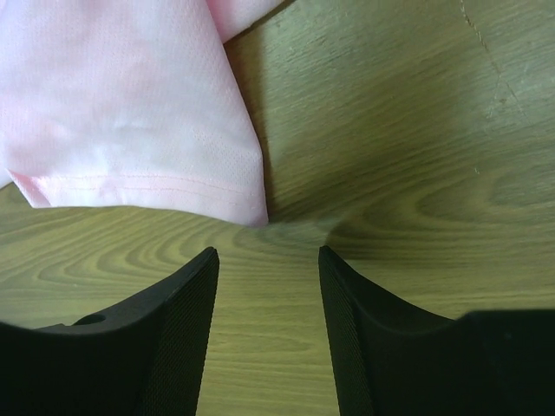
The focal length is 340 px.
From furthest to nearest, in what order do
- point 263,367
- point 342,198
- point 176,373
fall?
point 263,367 → point 342,198 → point 176,373

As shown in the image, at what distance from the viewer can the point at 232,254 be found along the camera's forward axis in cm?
17.8

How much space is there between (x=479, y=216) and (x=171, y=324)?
0.11 m

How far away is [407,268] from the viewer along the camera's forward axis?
0.14 m

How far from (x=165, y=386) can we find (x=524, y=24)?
0.13 m

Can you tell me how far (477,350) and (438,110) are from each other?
0.293 feet

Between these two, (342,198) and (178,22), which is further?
(342,198)

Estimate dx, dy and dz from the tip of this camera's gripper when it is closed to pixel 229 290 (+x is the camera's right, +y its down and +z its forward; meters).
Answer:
(-0.023, 0.027, 0.046)

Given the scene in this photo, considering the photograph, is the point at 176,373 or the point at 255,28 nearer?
the point at 176,373

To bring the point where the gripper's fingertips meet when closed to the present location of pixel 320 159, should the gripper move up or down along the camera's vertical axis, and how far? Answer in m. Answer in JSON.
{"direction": "up", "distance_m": 0.038}

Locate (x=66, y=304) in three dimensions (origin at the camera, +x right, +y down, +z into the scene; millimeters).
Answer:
(-183, 81, 291)

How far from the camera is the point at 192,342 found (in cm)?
10.4

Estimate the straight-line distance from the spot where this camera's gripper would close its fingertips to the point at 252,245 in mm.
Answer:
21

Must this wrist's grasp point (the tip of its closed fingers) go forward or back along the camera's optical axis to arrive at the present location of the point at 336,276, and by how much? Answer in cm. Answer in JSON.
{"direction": "back", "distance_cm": 4.2}

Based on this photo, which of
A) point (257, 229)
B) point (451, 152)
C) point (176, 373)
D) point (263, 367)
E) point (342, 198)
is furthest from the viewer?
point (263, 367)

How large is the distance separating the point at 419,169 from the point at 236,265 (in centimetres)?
10.4

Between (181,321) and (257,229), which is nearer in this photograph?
(181,321)

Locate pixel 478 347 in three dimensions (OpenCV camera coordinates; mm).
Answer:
(21, 14, 35)

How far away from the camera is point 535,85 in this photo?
0.09m

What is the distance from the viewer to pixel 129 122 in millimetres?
144

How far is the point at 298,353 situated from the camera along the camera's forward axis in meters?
0.20

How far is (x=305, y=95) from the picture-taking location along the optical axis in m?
0.12

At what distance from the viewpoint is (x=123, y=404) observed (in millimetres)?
65

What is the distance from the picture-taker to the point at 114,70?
0.12 metres

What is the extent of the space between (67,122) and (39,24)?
0.04 meters

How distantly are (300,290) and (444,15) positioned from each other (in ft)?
0.42

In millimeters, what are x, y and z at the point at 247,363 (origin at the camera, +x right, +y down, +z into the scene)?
(-21, 104, 232)
